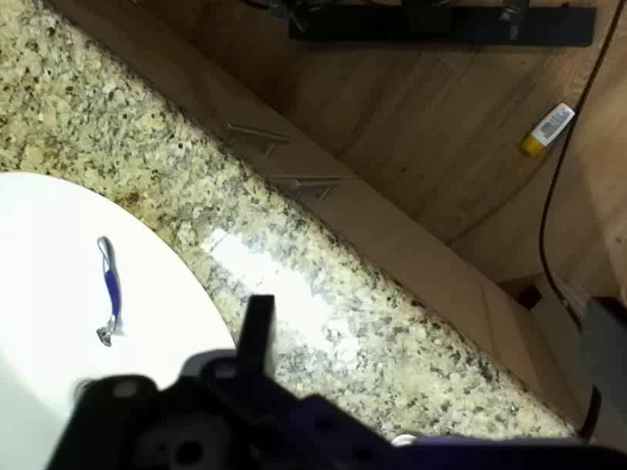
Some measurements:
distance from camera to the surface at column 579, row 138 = 123 cm
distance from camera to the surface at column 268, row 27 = 138 cm
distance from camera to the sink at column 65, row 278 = 59 cm
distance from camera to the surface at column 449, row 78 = 129 cm
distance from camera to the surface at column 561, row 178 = 125 cm
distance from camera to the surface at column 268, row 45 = 138 cm
